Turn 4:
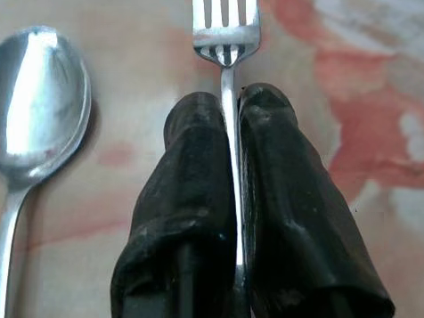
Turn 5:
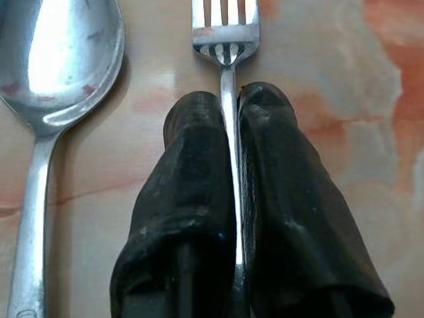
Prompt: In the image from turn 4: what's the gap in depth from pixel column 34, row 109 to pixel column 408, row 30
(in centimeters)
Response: about 6.0 cm

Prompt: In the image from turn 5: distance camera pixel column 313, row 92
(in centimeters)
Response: about 11.6 cm

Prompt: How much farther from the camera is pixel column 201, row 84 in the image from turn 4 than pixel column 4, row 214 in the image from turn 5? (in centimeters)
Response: 5.0 cm

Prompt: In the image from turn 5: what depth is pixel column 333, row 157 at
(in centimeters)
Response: about 10.9 cm

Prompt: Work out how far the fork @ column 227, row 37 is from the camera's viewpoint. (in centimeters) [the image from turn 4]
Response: about 13.0 cm

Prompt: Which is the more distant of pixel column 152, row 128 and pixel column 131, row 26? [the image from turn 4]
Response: pixel column 131, row 26

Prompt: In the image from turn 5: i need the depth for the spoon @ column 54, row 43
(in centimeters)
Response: about 10.8 cm

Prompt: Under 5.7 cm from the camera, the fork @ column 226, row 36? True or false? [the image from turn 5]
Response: false

